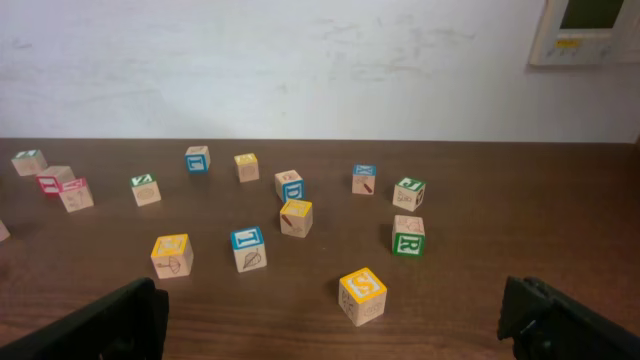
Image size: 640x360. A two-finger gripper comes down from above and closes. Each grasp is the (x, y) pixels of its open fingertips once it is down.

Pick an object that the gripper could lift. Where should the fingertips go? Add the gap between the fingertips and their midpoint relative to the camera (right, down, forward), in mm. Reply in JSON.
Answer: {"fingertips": [[223, 262], [273, 249]], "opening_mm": 52, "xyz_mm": [-70, 80, 336]}

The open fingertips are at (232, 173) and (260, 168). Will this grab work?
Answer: Yes

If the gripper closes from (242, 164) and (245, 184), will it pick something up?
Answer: Yes

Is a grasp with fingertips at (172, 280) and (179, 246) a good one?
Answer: Yes

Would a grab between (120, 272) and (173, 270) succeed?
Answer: No

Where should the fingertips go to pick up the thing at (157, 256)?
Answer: [[149, 264], [201, 261]]

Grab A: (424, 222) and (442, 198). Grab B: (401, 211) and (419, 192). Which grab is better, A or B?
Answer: B

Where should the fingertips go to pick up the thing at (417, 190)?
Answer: [[381, 198], [433, 202]]

